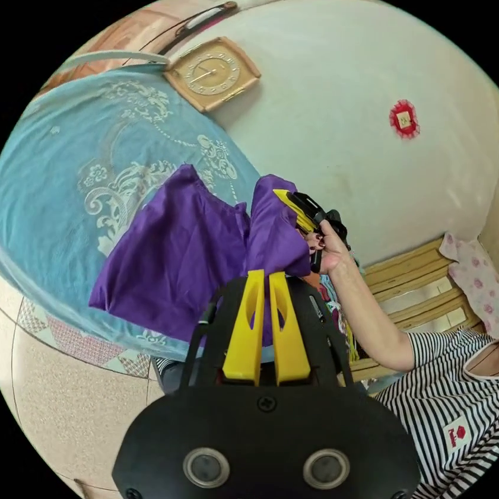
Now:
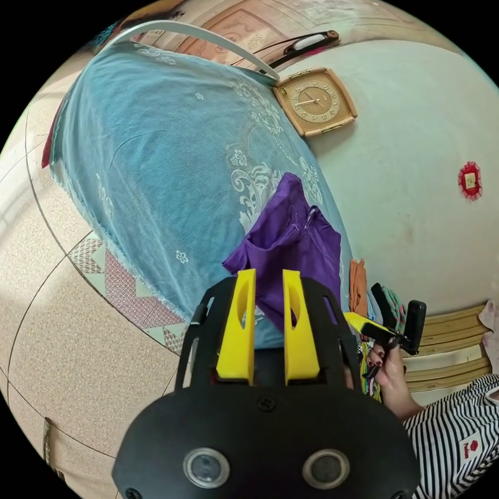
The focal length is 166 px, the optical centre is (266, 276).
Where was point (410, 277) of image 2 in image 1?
[357, 227]
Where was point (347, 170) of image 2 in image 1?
[262, 134]
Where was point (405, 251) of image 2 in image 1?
[345, 203]
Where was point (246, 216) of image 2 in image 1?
[107, 238]
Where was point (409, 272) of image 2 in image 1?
[355, 222]
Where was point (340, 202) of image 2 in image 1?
[263, 169]
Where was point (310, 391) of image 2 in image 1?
on the gripper
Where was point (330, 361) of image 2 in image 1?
on the gripper
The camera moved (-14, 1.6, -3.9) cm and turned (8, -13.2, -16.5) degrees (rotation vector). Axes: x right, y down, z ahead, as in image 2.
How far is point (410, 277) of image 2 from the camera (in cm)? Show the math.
In image 1: (357, 227)
Lens distortion: too large to triangulate
Depth: about 118.4 cm
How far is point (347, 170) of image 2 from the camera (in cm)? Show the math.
In image 1: (262, 134)
Lens distortion: too large to triangulate
Depth: about 85.4 cm
